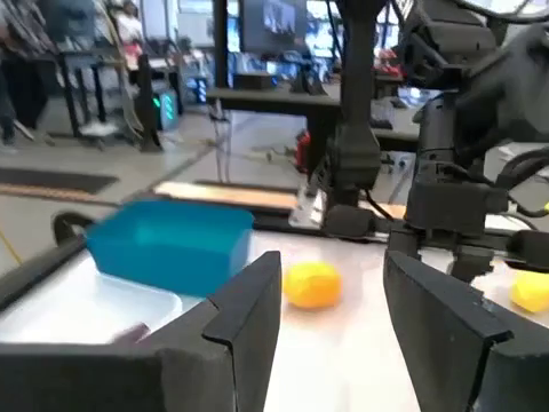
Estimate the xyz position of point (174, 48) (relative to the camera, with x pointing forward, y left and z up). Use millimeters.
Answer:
(4497, 1181, 1870)

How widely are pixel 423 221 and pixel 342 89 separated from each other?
0.306m

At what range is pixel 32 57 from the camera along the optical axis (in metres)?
3.718

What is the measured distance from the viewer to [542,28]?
0.730 feet

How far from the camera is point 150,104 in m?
3.889

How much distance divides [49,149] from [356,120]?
421.3cm

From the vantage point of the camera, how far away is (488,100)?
248 mm

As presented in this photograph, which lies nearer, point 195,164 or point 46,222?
point 46,222

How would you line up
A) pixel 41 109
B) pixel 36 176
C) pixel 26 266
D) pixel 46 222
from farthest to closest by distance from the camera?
1. pixel 41 109
2. pixel 36 176
3. pixel 46 222
4. pixel 26 266

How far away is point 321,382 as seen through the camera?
341 millimetres

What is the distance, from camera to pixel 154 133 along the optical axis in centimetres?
396.0

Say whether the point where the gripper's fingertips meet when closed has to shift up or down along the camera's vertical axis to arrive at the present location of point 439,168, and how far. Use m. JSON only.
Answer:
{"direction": "up", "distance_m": 0.049}

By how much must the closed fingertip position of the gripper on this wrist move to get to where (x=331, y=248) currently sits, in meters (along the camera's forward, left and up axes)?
(0.460, -0.070, -0.046)

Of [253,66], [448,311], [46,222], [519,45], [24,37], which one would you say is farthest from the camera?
[24,37]

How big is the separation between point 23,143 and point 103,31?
1454 mm

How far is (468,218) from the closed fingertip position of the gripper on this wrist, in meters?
0.192

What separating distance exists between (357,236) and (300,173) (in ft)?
10.298

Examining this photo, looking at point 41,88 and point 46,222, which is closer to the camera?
point 46,222

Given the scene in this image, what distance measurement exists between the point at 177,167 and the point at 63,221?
9.919 ft

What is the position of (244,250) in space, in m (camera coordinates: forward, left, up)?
(0.493, 0.039, -0.058)

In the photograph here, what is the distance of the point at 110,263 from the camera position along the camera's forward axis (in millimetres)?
457

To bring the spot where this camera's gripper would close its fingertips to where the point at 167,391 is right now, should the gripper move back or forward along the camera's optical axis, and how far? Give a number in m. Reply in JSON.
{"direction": "back", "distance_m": 0.070}

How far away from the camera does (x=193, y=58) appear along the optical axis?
4.851 m

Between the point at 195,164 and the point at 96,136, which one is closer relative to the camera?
the point at 195,164

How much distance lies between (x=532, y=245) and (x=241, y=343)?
27.4 cm

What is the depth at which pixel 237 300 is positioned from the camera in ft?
0.245

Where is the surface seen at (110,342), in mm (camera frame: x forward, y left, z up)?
(368, 159, -133)
